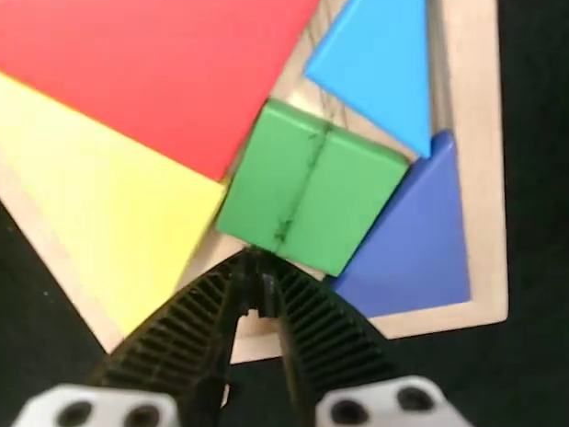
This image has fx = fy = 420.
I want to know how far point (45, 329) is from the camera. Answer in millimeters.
139 mm.

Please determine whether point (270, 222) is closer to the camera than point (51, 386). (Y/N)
Y.

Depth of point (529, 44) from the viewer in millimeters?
97 mm.

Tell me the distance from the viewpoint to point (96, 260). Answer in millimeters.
122 mm.

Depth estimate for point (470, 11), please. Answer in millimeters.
89 mm.

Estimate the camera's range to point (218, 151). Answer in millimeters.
105 mm.

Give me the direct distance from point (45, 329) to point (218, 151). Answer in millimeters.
90 mm.

